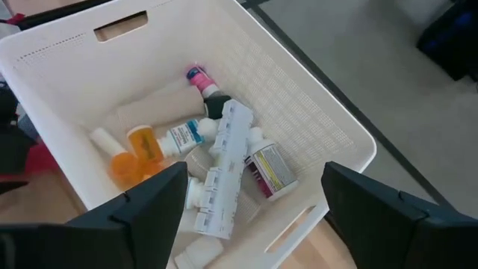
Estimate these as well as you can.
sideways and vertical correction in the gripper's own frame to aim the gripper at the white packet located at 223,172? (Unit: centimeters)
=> 3.4cm left, 14.2cm down.
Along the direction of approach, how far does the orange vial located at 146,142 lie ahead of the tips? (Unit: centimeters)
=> 30.9cm.
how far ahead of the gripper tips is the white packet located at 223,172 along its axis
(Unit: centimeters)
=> 25.6cm.
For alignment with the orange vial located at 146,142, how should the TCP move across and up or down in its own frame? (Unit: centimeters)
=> 17.7cm left, 11.1cm down.
